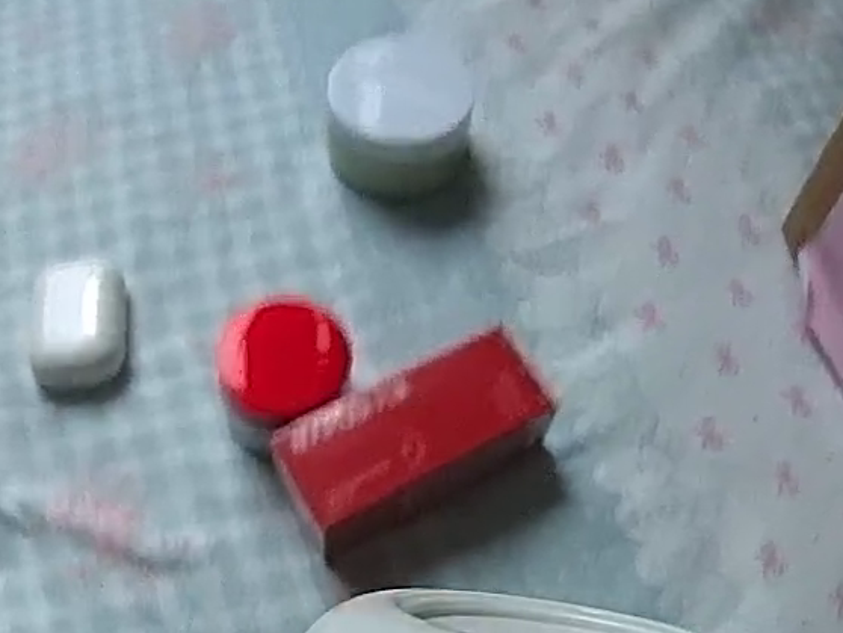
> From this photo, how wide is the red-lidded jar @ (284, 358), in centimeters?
approximately 5.4 cm
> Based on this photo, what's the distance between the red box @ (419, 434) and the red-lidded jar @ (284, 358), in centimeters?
approximately 6.1 cm
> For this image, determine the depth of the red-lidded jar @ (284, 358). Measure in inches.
approximately 13.6 in
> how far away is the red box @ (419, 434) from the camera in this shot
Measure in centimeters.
approximately 34.1 cm
